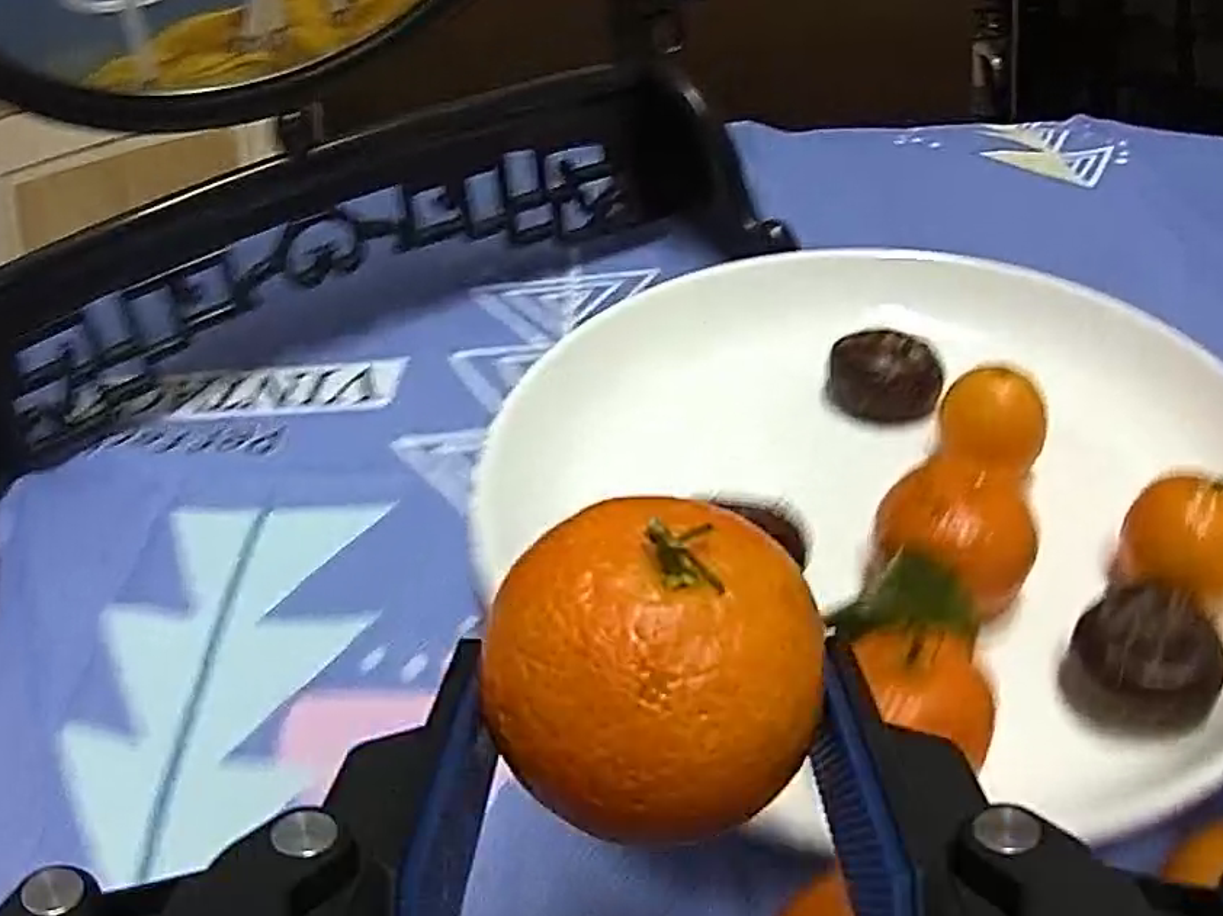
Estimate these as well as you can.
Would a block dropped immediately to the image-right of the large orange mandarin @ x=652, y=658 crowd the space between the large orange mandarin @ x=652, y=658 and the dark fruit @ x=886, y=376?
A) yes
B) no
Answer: A) yes
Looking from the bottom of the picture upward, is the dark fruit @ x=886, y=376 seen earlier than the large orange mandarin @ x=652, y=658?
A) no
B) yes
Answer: A) no
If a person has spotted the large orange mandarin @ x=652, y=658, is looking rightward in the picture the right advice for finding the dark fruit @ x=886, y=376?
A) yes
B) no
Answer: A) yes
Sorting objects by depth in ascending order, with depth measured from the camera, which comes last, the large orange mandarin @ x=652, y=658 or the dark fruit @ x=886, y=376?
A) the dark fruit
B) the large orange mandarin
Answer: A) the dark fruit
